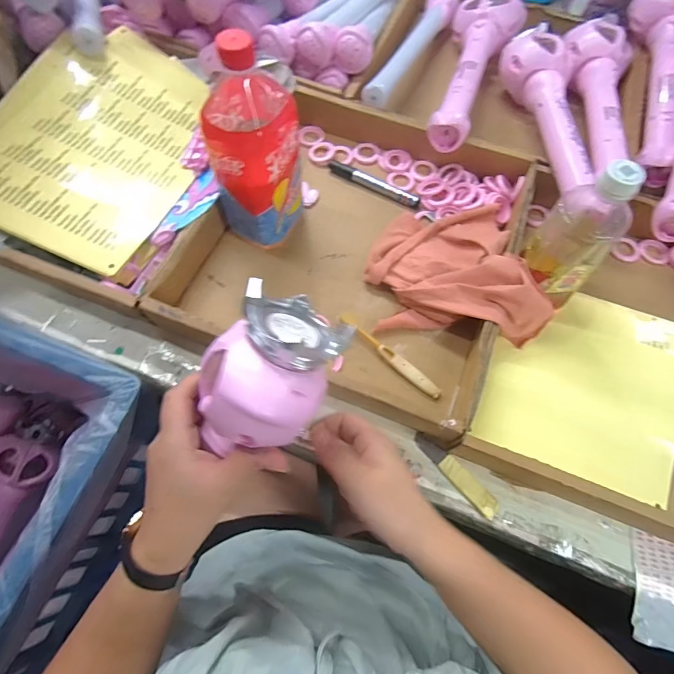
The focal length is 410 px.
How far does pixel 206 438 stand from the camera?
0.301m

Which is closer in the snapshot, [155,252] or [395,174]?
[155,252]

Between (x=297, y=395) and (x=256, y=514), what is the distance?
12.49 inches

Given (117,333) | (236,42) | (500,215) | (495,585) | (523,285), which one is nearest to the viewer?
(495,585)

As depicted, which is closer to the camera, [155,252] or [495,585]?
[495,585]

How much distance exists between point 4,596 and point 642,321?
2.222 ft

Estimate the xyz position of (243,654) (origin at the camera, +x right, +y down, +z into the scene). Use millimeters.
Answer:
(-62, 211, 278)

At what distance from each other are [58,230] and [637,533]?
0.669m

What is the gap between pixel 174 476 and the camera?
27.9 cm

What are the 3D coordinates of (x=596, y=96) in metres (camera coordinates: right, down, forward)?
(0.353, -0.327, 0.536)

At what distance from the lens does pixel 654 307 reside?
484 millimetres

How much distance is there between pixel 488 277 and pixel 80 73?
55.8 centimetres

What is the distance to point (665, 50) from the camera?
0.533 m

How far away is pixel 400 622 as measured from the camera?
36.1cm

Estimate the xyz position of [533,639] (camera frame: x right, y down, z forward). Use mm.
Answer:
(134, 206, 279)

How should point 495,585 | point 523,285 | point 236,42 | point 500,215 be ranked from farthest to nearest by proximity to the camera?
point 500,215 > point 523,285 > point 236,42 > point 495,585

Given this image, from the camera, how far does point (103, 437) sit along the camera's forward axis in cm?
39.7

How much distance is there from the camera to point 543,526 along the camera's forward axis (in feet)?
1.293

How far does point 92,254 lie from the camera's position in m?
0.441

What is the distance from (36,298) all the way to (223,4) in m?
0.449

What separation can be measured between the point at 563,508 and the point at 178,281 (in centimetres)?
47.1

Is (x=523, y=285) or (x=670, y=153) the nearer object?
(x=523, y=285)

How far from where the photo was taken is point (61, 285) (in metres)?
0.436
